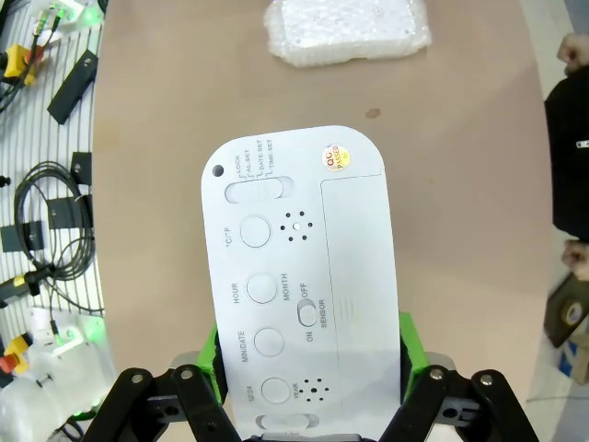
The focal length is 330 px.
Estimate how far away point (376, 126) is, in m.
0.348
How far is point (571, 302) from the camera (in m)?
1.208
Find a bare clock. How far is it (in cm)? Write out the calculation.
Location: (298, 275)
Endpoints: (212, 297), (396, 277)
Apparent span = sqrt((396 - 212)**2 + (297 - 277)**2) = 185 px
Actual span ~ 6.4 cm
Distance from the camera = focal length * actual span / apparent span = 330 * 6.4 / 185 = 11.4 cm
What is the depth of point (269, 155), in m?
0.108
